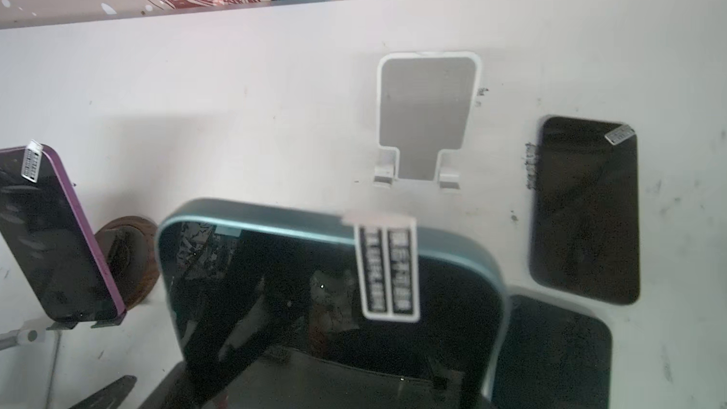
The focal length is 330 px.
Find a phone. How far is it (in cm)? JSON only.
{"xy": [35, 212], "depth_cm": 24.4}
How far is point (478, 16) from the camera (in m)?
0.373
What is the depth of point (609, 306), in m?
0.247
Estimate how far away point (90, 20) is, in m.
0.553
